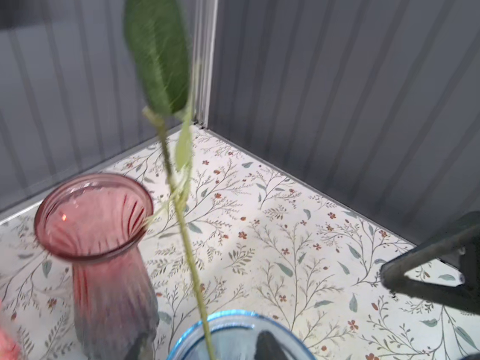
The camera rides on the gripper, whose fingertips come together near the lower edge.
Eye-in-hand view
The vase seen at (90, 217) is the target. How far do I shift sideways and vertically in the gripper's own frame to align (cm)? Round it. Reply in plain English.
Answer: The gripper should go 11 centimetres to the left and 7 centimetres down.
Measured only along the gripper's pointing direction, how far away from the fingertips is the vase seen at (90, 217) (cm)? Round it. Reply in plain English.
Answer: The vase seen at (90, 217): 18 centimetres.
